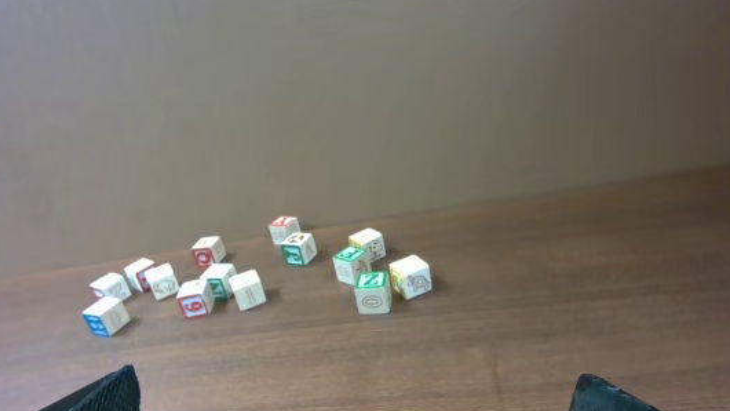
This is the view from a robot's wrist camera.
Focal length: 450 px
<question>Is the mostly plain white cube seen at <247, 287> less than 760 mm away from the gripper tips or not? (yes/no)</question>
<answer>Yes.</answer>
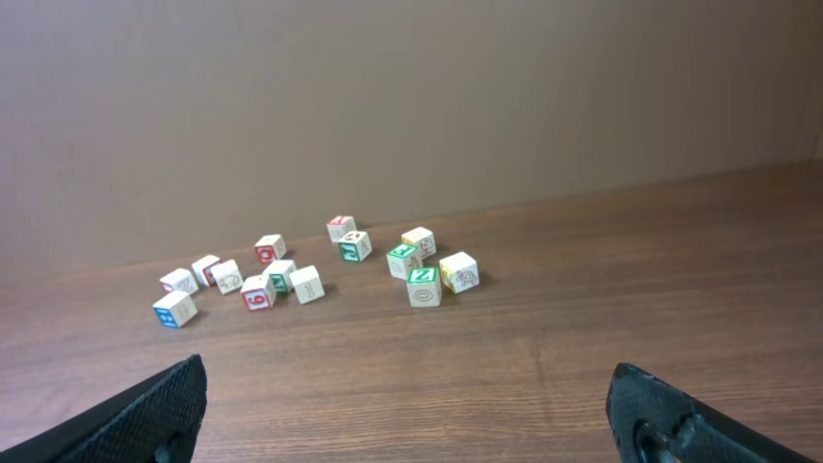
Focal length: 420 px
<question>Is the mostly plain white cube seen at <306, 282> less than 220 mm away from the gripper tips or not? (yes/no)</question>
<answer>No.</answer>
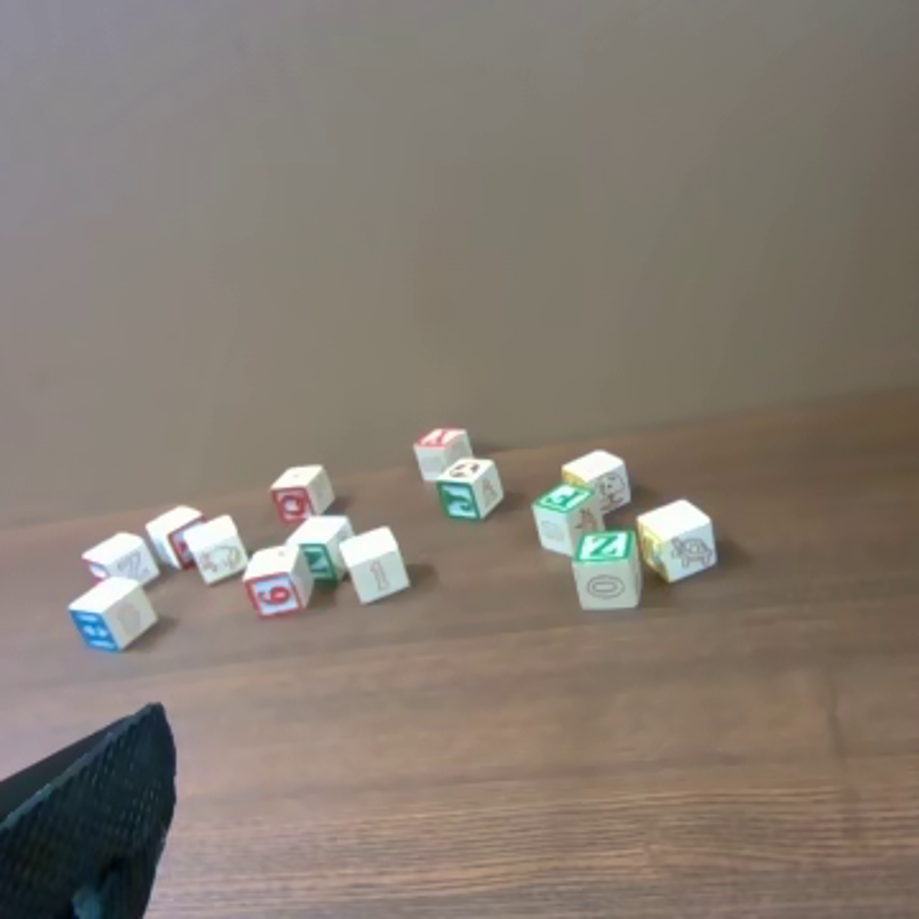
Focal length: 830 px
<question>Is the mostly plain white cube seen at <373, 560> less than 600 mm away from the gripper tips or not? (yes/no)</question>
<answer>Yes.</answer>
